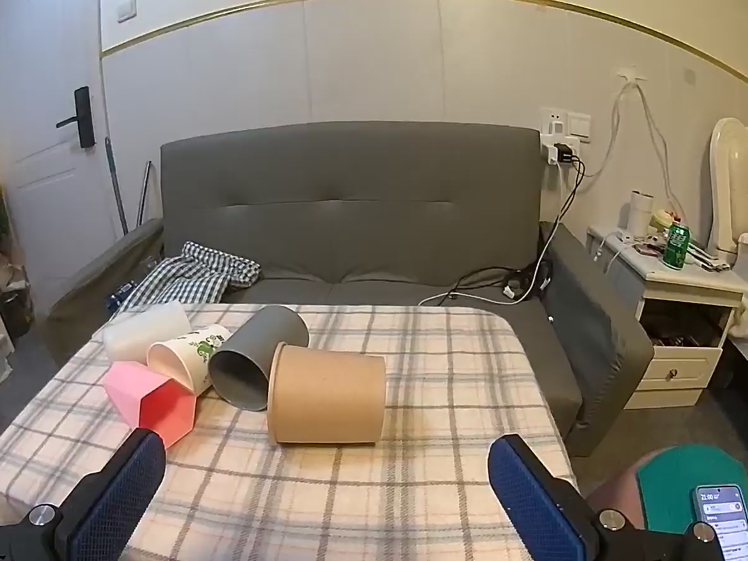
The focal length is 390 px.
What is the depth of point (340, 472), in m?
0.297
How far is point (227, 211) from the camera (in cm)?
111.0
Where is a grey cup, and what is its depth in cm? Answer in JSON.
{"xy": [239, 368], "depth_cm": 39.9}
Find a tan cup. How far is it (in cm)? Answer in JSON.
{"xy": [327, 397], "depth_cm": 28.4}
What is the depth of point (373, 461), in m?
0.304
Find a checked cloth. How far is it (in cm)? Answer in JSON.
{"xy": [393, 539], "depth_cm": 23.8}
